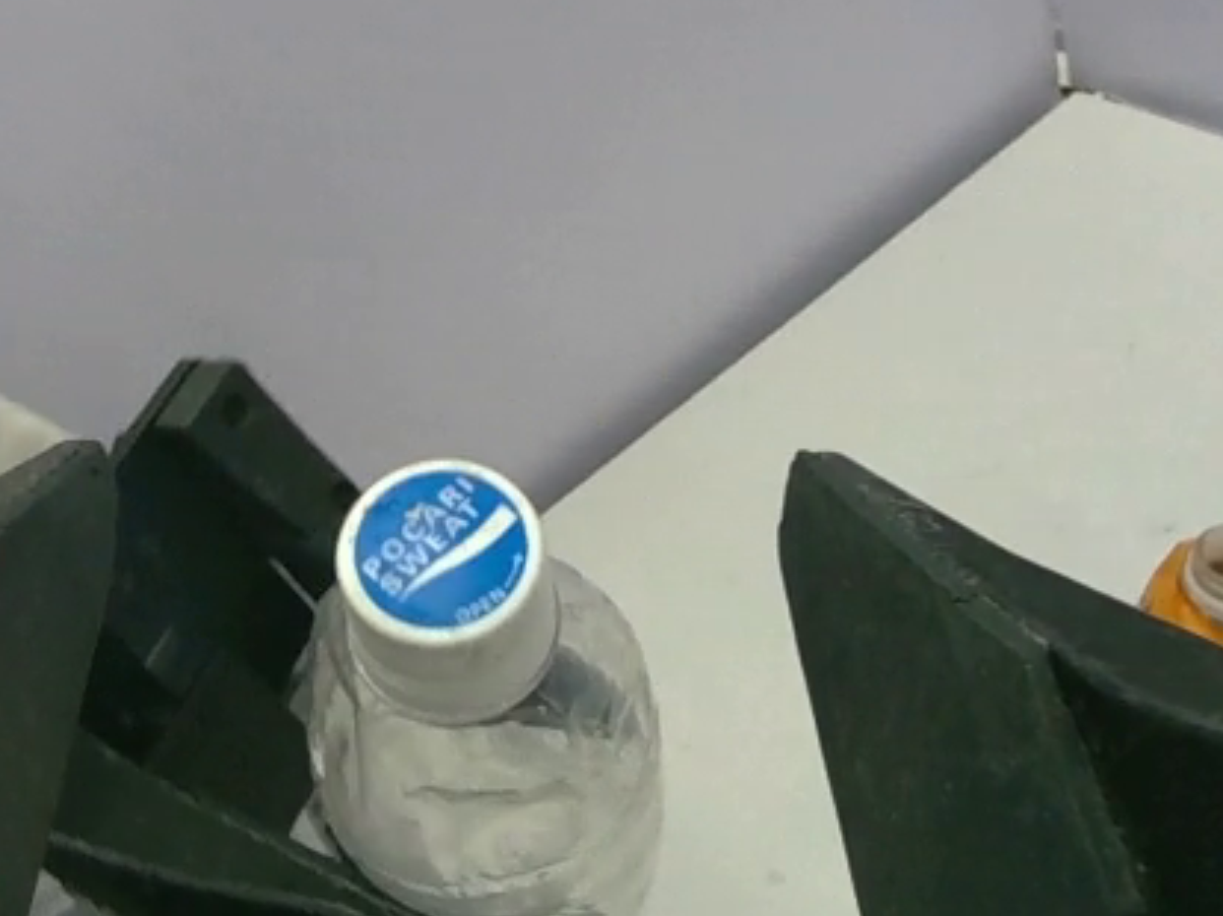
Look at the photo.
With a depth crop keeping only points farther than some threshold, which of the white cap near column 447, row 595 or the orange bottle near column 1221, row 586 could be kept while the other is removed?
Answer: the orange bottle
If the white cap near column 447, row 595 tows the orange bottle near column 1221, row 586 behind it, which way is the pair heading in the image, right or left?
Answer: left
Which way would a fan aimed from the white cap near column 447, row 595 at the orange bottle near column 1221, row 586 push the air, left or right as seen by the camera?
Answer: right
